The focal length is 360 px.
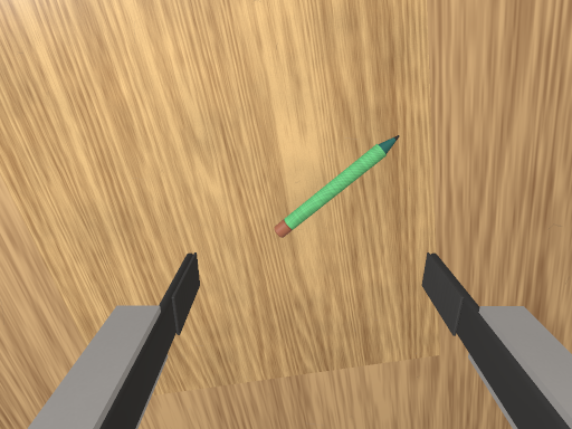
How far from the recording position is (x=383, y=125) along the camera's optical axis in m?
0.252

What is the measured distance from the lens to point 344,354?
1.079ft

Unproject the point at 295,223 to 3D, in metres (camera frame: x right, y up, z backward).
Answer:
(0.007, -0.007, -0.269)

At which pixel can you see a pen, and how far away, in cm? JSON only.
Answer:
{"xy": [334, 187], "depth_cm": 25.8}

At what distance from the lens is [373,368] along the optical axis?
33.6 cm

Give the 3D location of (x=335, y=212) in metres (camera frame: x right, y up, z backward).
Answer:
(0.038, 0.001, -0.277)

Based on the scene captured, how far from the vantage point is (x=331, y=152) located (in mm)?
260

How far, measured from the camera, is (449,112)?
0.818ft

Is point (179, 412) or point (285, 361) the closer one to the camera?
point (285, 361)

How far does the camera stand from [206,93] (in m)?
0.245

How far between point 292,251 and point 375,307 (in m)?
0.091

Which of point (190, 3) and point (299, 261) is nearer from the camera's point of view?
point (190, 3)

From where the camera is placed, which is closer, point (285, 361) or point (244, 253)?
point (244, 253)

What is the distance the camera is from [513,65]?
0.781 ft

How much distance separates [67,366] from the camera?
13.26 inches

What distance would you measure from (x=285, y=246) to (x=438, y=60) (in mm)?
171

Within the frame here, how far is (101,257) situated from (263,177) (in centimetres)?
15.0

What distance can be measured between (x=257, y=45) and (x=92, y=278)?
0.749 ft
